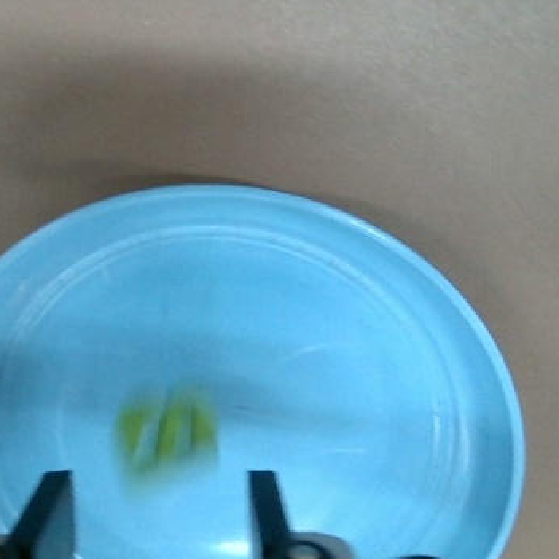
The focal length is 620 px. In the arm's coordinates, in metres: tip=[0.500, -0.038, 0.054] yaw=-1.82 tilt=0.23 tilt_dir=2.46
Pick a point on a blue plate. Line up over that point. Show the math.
Blue plate: at (349, 371)
Spot straight below the gripper: (181, 403)
Gap right in the picture ≈ 0.056 m
Gap up in the picture ≈ 0.013 m
Picture right, in the arm's axes = (cos(yaw), sin(yaw)) = (cos(-1.82), sin(-1.82)) = (-0.247, -0.969)
Picture up, in the arm's axes = (-sin(yaw), cos(yaw)) = (0.969, -0.247)
Move = gap right * picture right + gap up * picture up = 0.056 * (-0.247, -0.969) + 0.013 * (0.969, -0.247) = (-0.001, -0.057) m
New position = tip + move = (0.500, -0.038) + (-0.001, -0.057) = (0.499, -0.095) m
Length of the move = sqrt((-0.001)^2 + (-0.057)^2) = 0.057 m
Already lined up (within 0.02 m)? 0.057 >= 0.02, so no
